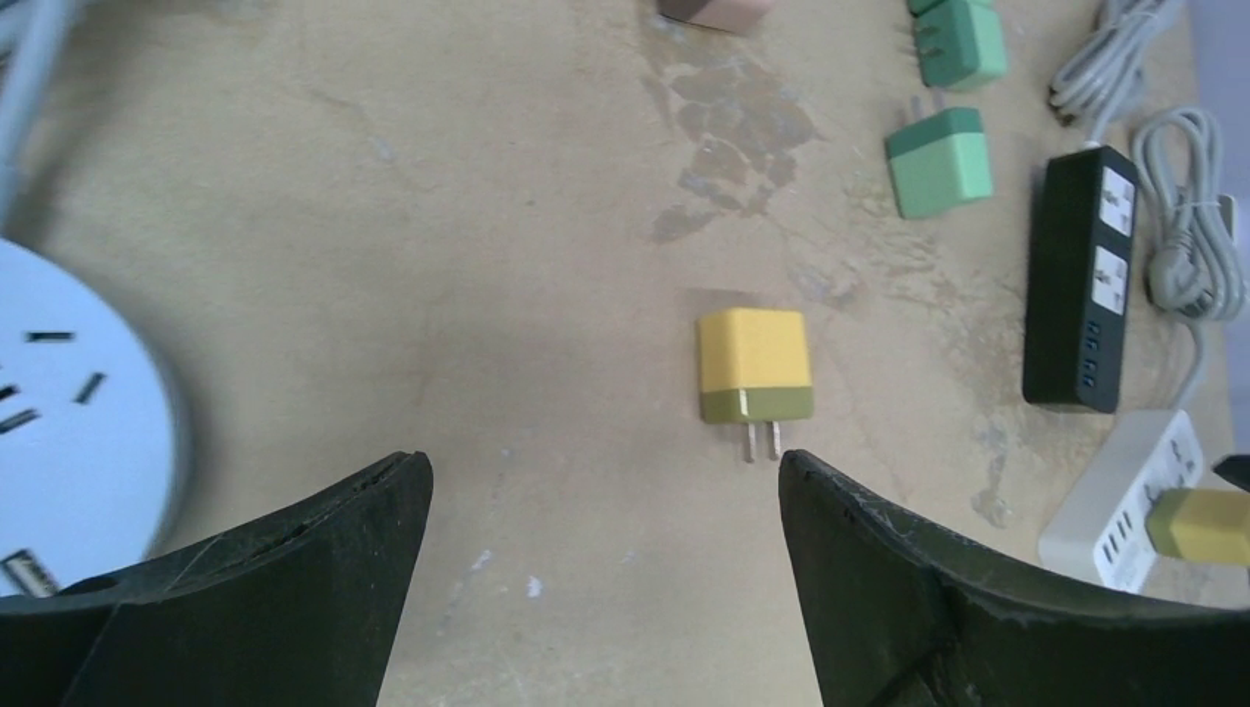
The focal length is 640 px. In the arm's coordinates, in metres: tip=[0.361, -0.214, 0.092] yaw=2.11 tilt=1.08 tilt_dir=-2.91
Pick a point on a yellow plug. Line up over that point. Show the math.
Yellow plug: at (1200, 516)
Spot straight below the gripper: (497, 467)
Offset right in the image ≈ 0.393 m
Offset up in the image ≈ -0.027 m
Image right, in the arm's axes = (cos(yaw), sin(yaw)) = (cos(2.11), sin(2.11)) = (-0.513, 0.858)
Image up, in the arm's axes = (-sin(yaw), cos(yaw)) = (-0.858, -0.513)
Move = offset right * image right + offset up * image up = 0.393 * (-0.513, 0.858) + (-0.027) * (-0.858, -0.513) = (-0.178, 0.351) m
Target = tip + move = (0.361, -0.214) + (-0.178, 0.351) = (0.183, 0.137) m
Length of the move = sqrt((-0.178)^2 + 0.351^2) = 0.394 m
Lined up before moving (within 0.02 m)? 0.394 >= 0.02, so no
